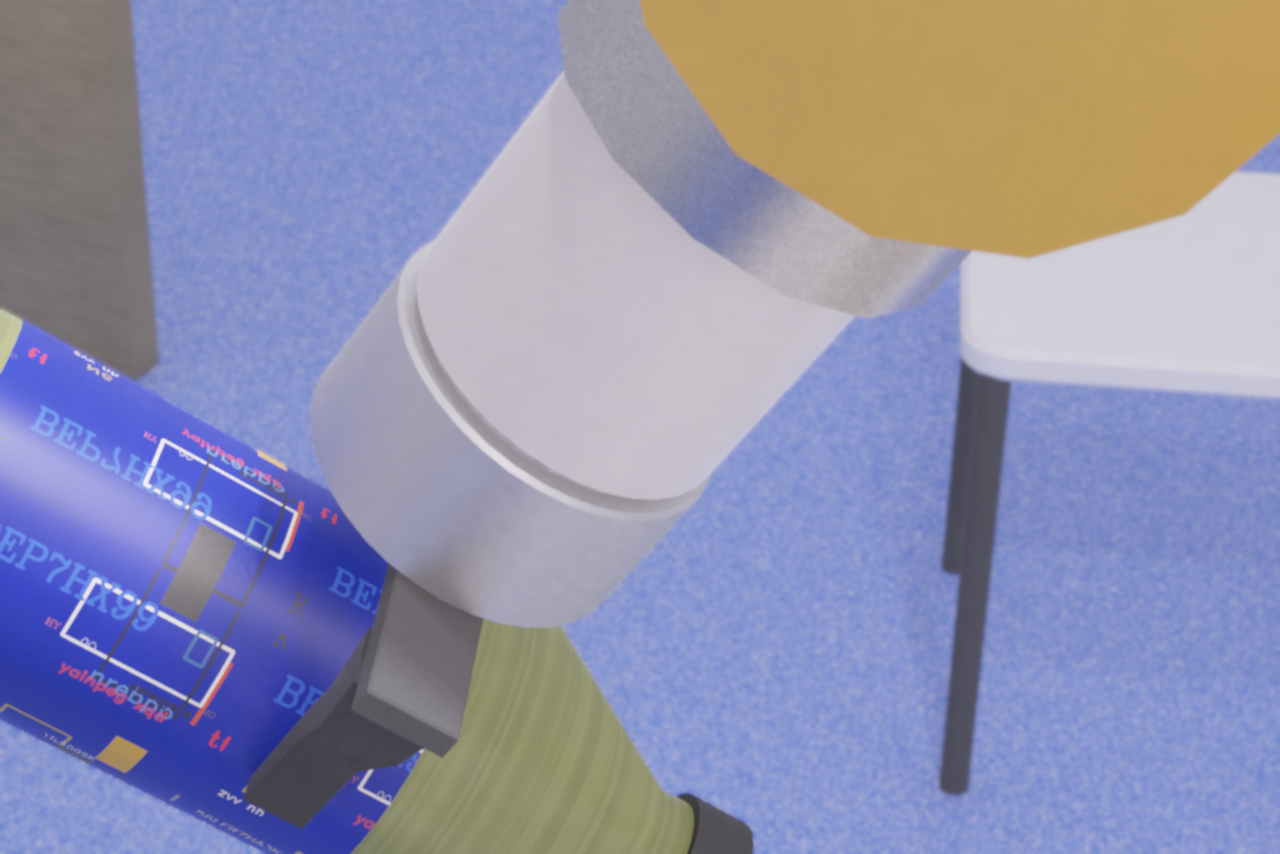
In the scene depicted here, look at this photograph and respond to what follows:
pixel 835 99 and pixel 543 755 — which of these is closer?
pixel 835 99

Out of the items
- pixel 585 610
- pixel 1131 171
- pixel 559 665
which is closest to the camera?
pixel 1131 171

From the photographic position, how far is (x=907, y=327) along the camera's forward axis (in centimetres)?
314.3

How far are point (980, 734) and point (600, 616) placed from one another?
0.409 meters

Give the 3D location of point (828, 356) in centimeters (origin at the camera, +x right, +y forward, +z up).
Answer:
(22.9, 306.9, 8.6)

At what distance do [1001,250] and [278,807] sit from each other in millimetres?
180

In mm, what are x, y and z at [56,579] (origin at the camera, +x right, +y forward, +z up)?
(-100, 434, -26)

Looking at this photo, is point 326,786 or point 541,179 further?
point 326,786

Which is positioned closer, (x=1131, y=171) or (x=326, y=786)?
(x=1131, y=171)

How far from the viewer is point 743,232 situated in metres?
0.368

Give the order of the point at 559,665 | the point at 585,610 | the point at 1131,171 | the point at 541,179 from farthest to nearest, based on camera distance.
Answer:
the point at 559,665 > the point at 585,610 > the point at 541,179 > the point at 1131,171

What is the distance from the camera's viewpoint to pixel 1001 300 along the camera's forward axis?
2166 millimetres

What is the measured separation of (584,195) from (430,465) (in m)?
0.055

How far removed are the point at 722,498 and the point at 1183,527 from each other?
49.9cm

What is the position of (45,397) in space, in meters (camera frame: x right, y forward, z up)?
(-0.103, 0.440, 0.005)

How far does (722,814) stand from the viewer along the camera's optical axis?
50.2 cm

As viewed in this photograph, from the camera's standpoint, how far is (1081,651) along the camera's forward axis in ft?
8.273

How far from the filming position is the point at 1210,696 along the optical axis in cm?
245.8

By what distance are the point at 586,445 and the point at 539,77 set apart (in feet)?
11.487

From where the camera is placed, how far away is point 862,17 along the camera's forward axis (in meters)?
0.329

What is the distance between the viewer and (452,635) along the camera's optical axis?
1.377 ft

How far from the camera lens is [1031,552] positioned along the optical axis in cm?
268.4

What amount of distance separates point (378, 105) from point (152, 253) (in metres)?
0.581
